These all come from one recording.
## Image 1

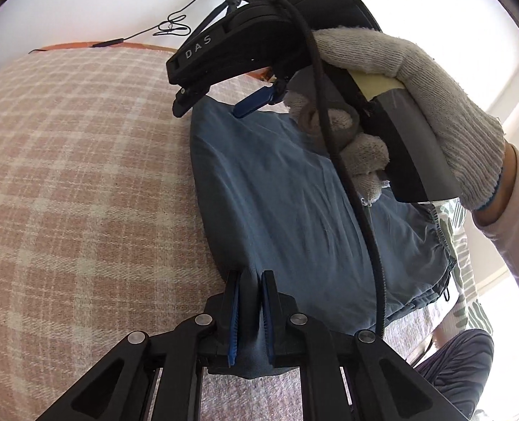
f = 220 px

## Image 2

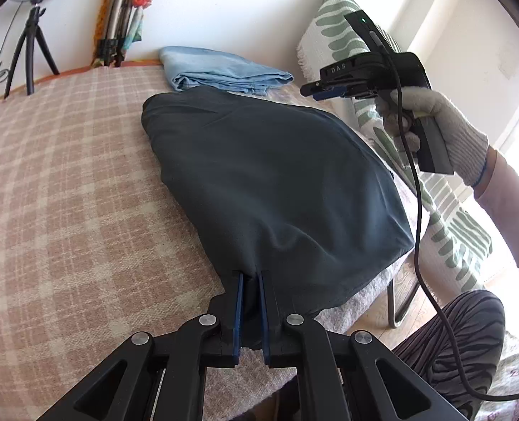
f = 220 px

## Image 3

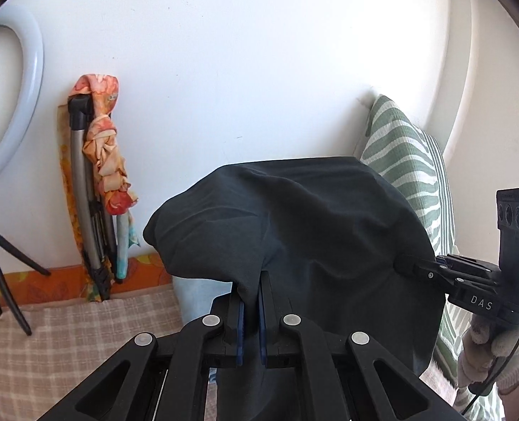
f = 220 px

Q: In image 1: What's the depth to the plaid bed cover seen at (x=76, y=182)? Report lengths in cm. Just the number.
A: 11.8
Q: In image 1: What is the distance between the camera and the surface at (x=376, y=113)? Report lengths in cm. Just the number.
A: 9.3
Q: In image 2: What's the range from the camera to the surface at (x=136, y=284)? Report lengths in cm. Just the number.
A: 11.9
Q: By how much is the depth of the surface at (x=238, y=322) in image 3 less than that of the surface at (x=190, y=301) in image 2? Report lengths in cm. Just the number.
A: 5.0
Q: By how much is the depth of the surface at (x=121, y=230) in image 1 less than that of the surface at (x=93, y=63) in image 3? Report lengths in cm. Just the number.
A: 4.9
